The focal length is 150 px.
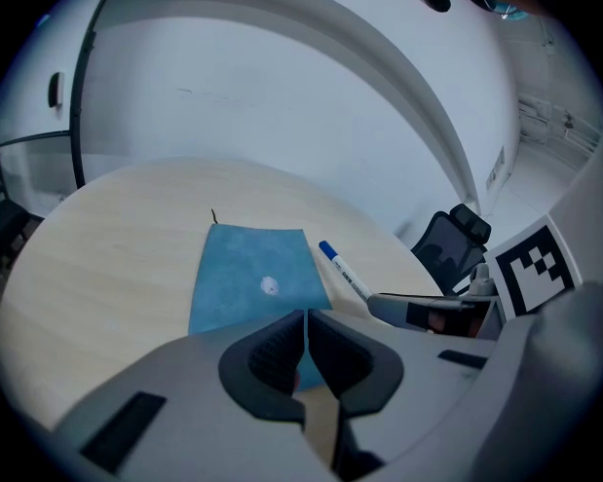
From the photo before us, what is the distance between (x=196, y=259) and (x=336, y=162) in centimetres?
78.8

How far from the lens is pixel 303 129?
0.587 metres

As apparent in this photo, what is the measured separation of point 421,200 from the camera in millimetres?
1070

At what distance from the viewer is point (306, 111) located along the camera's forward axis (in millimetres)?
533

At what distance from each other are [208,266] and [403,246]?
646 mm

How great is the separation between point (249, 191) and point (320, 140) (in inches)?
20.02

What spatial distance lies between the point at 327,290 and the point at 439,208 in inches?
72.69

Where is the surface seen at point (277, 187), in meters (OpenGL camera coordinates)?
(-0.080, 0.174, -0.460)

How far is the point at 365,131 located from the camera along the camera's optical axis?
0.637 metres

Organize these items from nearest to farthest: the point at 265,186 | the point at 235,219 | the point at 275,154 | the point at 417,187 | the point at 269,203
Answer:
the point at 235,219
the point at 269,203
the point at 265,186
the point at 275,154
the point at 417,187

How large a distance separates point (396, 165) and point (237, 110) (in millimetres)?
967

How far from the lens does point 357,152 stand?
0.707 m

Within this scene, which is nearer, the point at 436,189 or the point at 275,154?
the point at 275,154

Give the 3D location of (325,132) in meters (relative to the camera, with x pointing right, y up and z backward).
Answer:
(0.115, 0.528, -0.613)

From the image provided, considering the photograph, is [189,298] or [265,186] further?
[265,186]

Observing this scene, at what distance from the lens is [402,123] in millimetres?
617

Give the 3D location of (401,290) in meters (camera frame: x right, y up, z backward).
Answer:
(0.221, -0.112, -0.278)

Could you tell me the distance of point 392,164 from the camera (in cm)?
79.1

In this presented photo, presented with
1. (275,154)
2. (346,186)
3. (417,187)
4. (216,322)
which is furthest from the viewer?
(417,187)

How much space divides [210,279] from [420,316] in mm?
203

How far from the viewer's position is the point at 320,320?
0.089 meters

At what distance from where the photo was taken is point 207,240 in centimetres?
18.2

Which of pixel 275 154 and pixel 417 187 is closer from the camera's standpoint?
pixel 275 154
